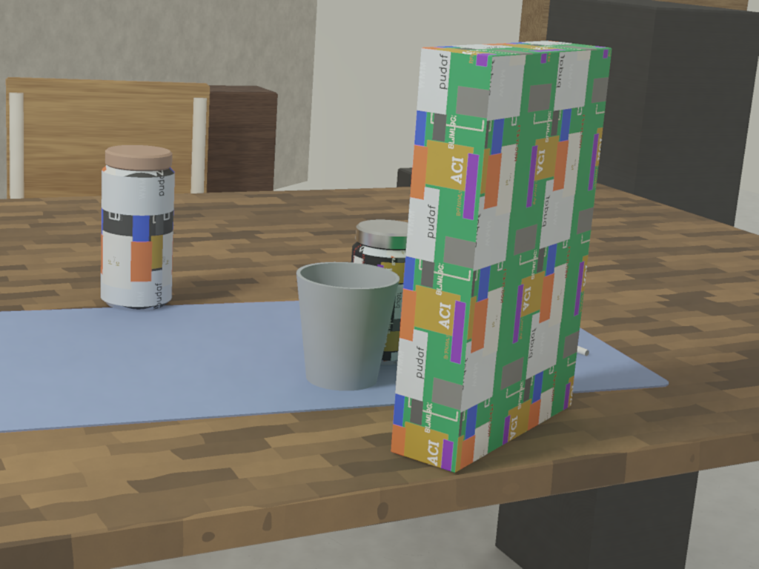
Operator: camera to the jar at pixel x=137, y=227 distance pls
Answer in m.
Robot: Around 1.193 metres.
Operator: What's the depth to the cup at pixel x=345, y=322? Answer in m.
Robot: It's roughly 1.019 metres from the lens.
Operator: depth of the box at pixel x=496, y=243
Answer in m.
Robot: 0.876 metres.
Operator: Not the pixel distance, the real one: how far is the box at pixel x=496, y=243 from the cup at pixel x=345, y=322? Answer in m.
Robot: Around 0.189 metres, point to point.
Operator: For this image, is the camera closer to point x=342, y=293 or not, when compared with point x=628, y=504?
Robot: Yes.
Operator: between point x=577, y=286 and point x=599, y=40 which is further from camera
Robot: It's point x=599, y=40.
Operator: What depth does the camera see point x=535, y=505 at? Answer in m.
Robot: Somewhere near 2.432 metres.
